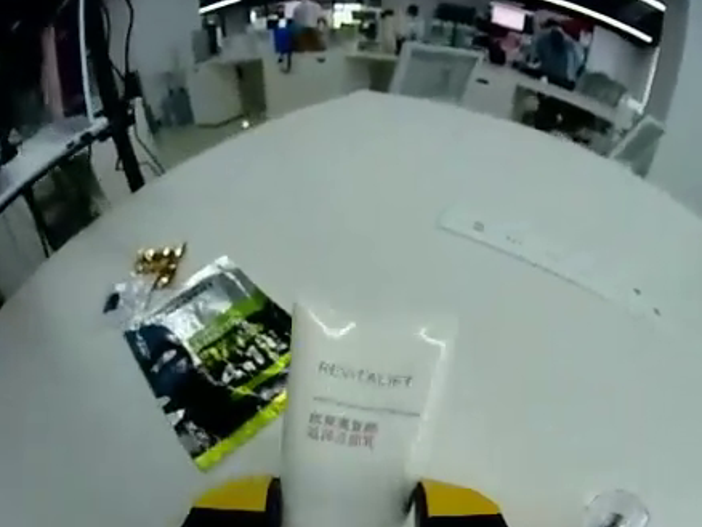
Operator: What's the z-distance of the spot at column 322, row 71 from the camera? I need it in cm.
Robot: ~226.7 cm
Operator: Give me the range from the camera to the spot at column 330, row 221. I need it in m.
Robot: ~0.355 m
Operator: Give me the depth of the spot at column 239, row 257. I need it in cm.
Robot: ~31.2 cm
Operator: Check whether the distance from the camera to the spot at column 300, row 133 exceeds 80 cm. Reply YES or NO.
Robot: NO
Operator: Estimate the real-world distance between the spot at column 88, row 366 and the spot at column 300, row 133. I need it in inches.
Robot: ~20.0 in
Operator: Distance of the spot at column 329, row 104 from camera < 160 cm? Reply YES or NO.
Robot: YES
